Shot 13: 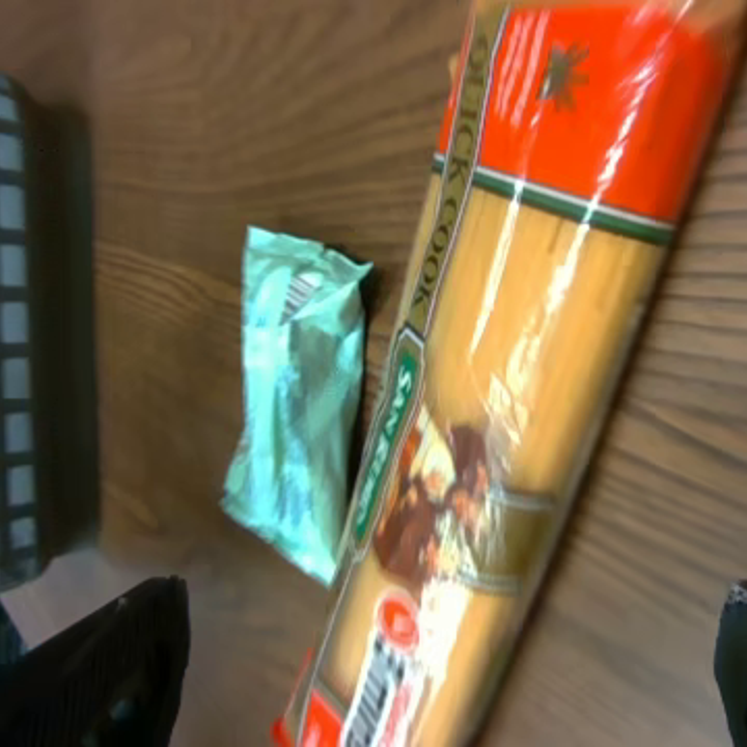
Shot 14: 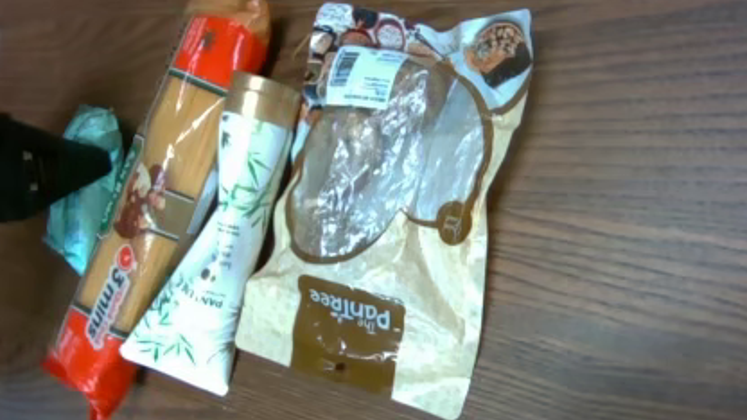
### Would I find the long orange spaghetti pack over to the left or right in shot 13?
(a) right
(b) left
a

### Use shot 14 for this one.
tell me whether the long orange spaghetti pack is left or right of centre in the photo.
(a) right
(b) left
b

